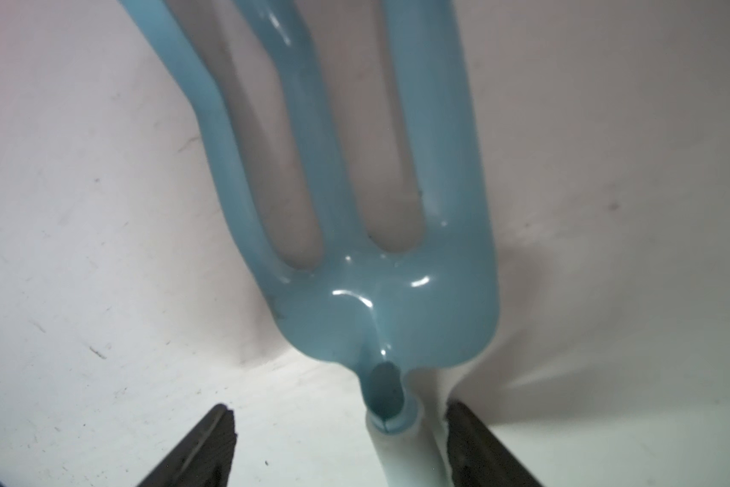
Q1. How should the TCP move vertically in its camera image, up or down, to point straight at the pale blue rake near column 369, row 288? Tell me briefly.
A1. Up from the camera's view.

